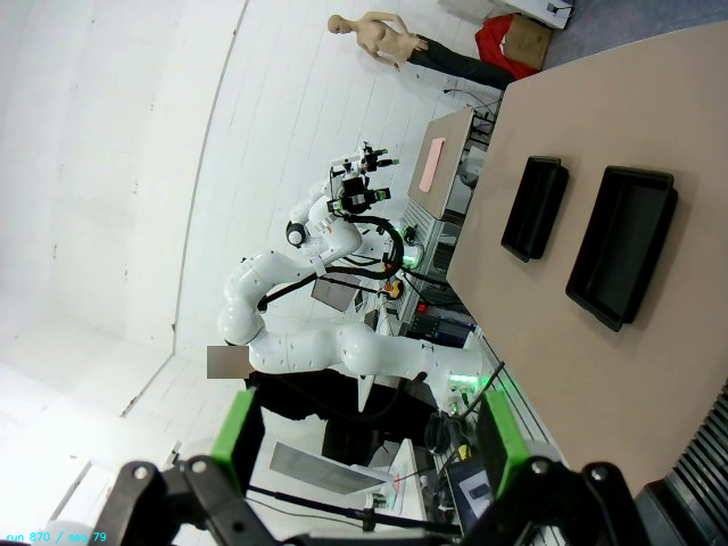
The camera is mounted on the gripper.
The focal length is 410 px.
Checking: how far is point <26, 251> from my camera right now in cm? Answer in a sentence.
The image puts point <26, 251> at a depth of 324 centimeters.
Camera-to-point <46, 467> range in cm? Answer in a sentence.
The scene depth at point <46, 467> is 177 centimeters.
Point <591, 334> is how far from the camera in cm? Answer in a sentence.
The image puts point <591, 334> at a depth of 48 centimeters.
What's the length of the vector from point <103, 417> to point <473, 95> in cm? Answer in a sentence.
The 3D distance between point <103, 417> and point <473, 95> comes to 412 centimeters.
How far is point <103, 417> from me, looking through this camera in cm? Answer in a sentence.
Point <103, 417> has a depth from the camera of 245 centimeters.
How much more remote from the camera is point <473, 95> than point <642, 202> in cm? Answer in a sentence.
The depth of point <473, 95> exceeds that of point <642, 202> by 296 centimeters.
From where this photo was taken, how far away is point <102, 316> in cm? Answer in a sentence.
Looking through the camera, point <102, 316> is about 354 centimeters away.
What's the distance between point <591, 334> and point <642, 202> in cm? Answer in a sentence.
Point <642, 202> lies at a distance from point <591, 334> of about 19 centimeters.
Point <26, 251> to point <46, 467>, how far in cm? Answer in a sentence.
Point <46, 467> lies at a distance from point <26, 251> of about 264 centimeters.
